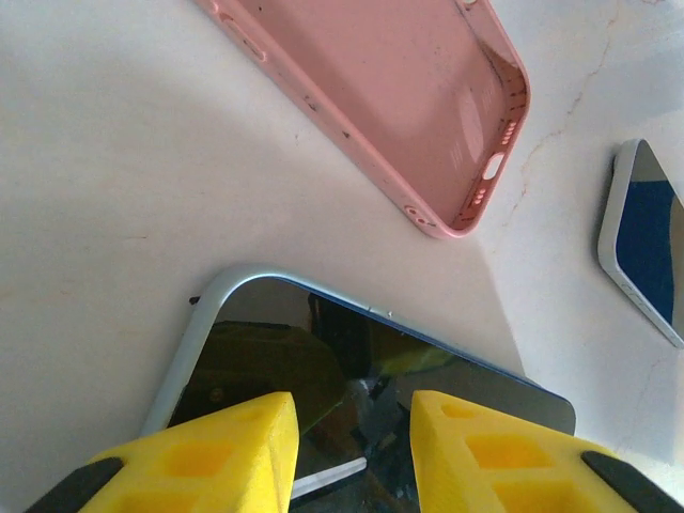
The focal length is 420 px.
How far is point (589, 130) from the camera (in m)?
0.199
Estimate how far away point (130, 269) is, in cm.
8.6
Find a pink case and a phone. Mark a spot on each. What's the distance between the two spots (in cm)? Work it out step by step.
Pink case: at (414, 84), depth ≈ 13.0 cm
Phone: at (642, 230), depth ≈ 21.3 cm
Offset in the image plane ≈ 13.7 cm
Depth offset = 21.3 − 13.0 = 8.3 cm
Straight-line distance = √(offset in the image plane² + depth offset²) = √(13.7² + 8.3²) = 16.0 cm
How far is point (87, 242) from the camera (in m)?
0.082
